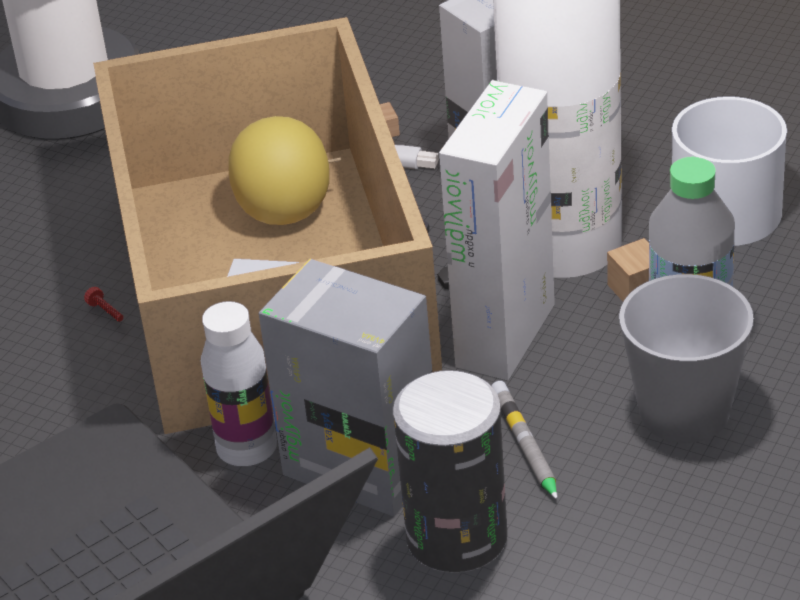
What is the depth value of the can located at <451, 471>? Approximately 1.30 m
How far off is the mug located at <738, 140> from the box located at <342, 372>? Approximately 0.45 m
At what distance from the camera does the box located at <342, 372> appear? Approximately 1.34 m
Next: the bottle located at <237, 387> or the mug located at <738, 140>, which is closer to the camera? The bottle
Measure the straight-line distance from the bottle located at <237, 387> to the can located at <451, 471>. Approximately 0.18 m
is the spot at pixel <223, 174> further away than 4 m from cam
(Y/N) N
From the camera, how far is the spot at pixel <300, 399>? Approximately 1.38 m
